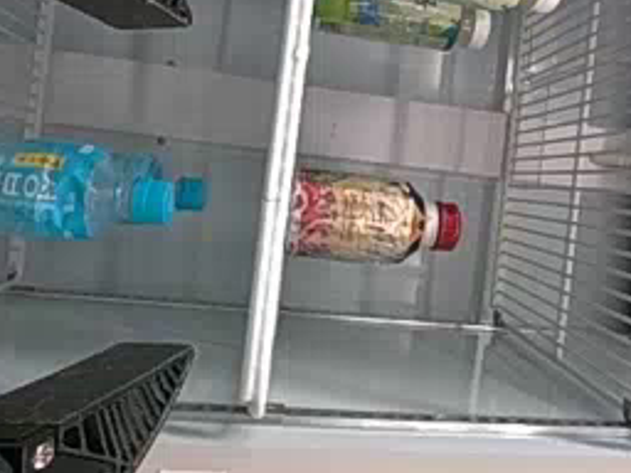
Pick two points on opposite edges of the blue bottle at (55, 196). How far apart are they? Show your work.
True size ≈ 6.3 cm
Opposite edges: (51, 238), (62, 141)
Apparent size = sqrt((62 - 51)^2 + (238 - 141)^2) = 98 px
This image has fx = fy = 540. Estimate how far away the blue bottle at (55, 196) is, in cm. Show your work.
Depth = focal length * true size / apparent size = 540 * 6.3 / 98 = 34.7 cm
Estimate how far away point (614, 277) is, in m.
0.722
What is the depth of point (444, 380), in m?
0.472
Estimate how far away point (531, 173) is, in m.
0.632
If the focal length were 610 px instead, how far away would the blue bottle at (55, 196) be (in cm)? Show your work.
Depth = focal length * true size / apparent size = 610 * 6.3 / 98 = 39.2 cm
